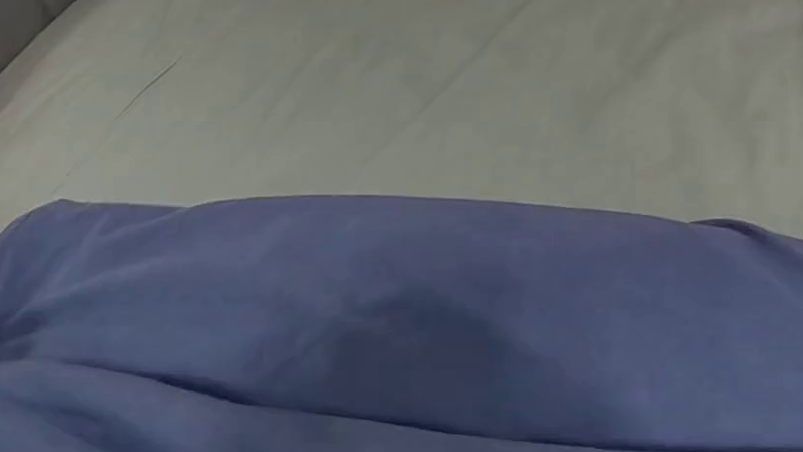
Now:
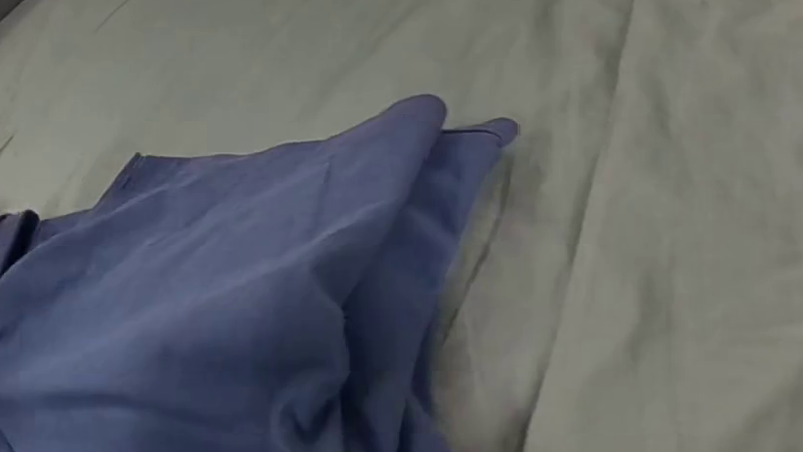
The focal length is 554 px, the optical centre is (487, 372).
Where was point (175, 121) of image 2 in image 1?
[390, 101]
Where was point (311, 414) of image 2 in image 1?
moved
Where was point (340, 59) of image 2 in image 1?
[596, 73]
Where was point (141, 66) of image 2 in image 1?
[332, 29]
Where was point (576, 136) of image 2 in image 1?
out of view
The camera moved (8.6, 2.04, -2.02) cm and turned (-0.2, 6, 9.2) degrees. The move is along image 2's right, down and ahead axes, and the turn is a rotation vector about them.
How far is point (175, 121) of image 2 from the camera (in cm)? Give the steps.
In image 1: (390, 101)
Lens distortion: too large to triangulate
Depth by eye ≈ 27.3 cm
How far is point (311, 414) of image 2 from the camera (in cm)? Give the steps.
In image 1: it moved, so can't triangulate
Depth by eye ≈ 15.9 cm
